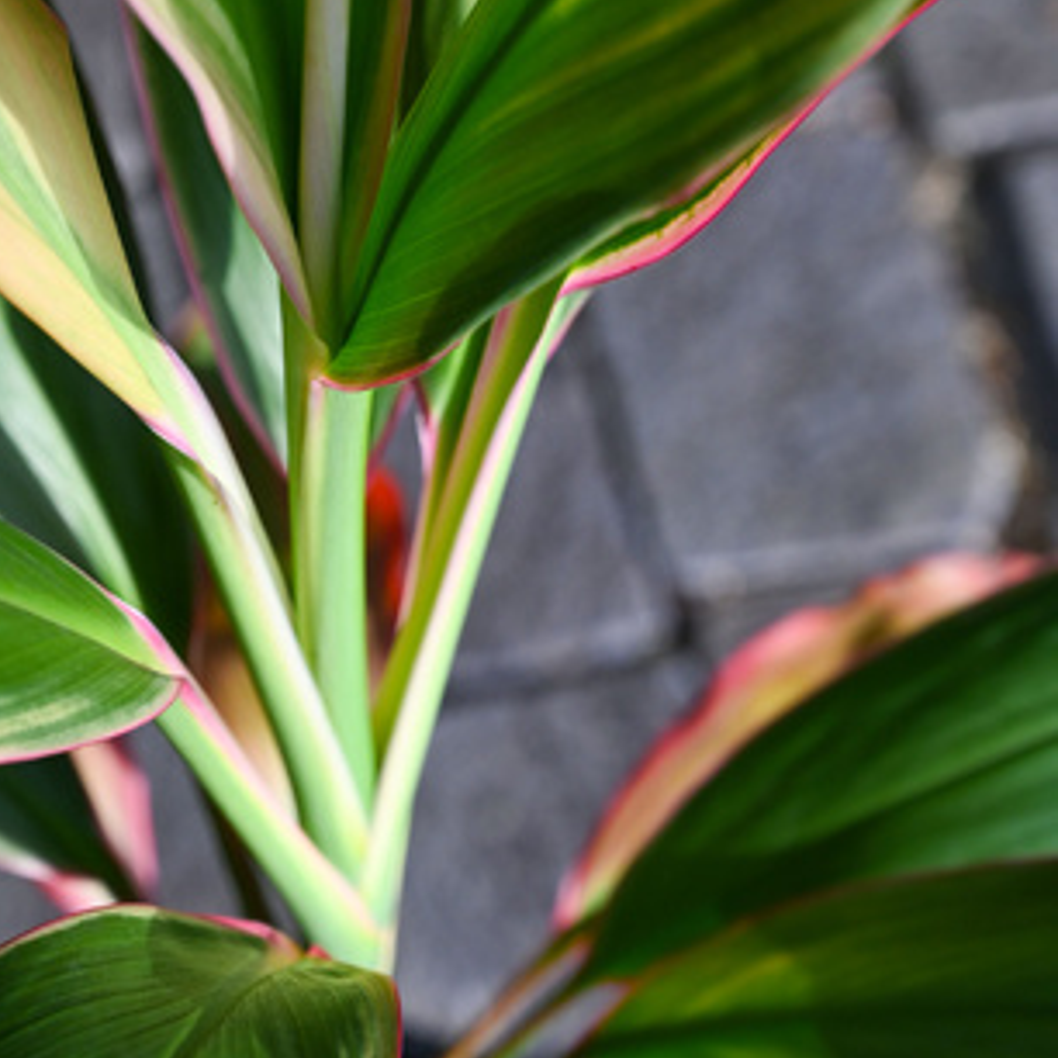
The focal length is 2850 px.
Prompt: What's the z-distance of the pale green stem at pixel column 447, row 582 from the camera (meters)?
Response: Its depth is about 0.481 meters.

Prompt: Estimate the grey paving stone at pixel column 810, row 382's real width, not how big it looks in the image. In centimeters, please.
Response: Approximately 11.0 centimeters.

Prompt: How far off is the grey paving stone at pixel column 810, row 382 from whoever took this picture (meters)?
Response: 0.870 meters or so.

